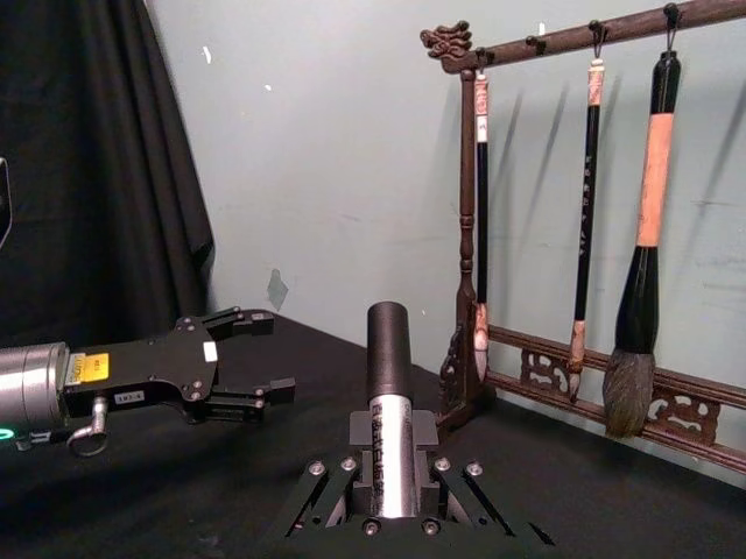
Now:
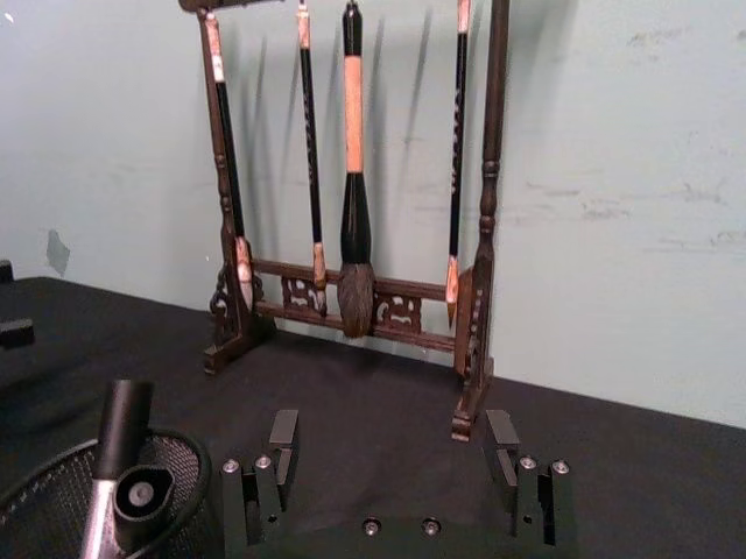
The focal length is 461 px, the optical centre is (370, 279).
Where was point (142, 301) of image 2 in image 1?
[351, 345]
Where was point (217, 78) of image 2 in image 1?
[480, 139]
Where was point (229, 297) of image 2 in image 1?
[457, 363]
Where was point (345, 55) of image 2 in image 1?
[652, 112]
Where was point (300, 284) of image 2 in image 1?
[544, 360]
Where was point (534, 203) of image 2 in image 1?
out of view
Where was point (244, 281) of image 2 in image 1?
[479, 349]
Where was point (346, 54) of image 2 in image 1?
[654, 111]
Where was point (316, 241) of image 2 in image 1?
[577, 318]
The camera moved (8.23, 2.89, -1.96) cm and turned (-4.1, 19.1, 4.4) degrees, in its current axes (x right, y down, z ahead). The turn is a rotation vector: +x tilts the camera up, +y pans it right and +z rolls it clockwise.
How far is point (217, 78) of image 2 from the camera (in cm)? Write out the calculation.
In image 1: (480, 139)
Lens distortion: small
With the camera's turn undone = (480, 139) rotated by (4.1, -19.1, -4.4) degrees = (313, 103)
Parallax in x = 313 - 217 = 96 px
Pixels from centre = 313 - 370 = -57 px
Depth = (focal length × move right - pixels from centre × move ahead) / parallax = (461 × 8.23 - (-57) × (-1.96)) / 96 = (3794.03 - 111.72) / 96 = 3682.31 / 96 = 38.4 cm
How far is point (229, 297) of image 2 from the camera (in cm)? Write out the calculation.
In image 1: (457, 363)
Lens distortion: small
With the camera's turn undone = (457, 363) rotated by (4.1, -19.1, -4.4) degrees = (307, 328)
Parallax in x = 307 - 229 = 78 px
Pixels from centre = 307 - 370 = -63 px
Depth = (focal length × move right - pixels from centre × move ahead) / parallax = (461 × 8.23 - (-63) × (-1.96)) / 78 = (3794.03 - 123.48) / 78 = 3670.55 / 78 = 47.1 cm
